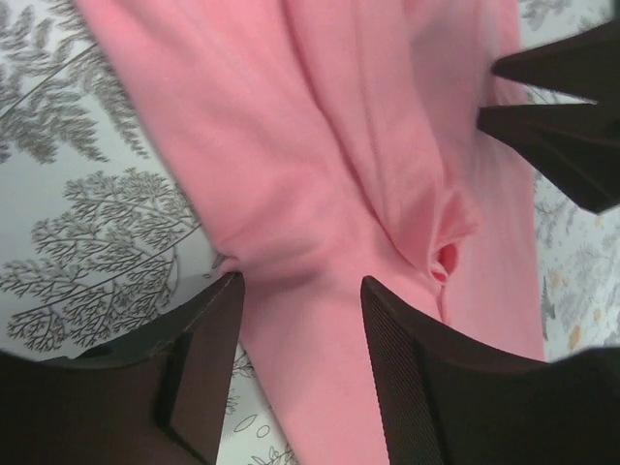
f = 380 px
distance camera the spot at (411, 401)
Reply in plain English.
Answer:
From the lens, the spot at (411, 401) is about 0.083 m away.
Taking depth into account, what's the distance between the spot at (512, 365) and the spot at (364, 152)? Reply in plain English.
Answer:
The spot at (512, 365) and the spot at (364, 152) sit about 0.111 m from each other.
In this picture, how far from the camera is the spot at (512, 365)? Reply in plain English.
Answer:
The photo places the spot at (512, 365) at a depth of 0.062 m.
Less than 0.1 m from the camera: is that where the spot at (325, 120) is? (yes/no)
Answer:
no
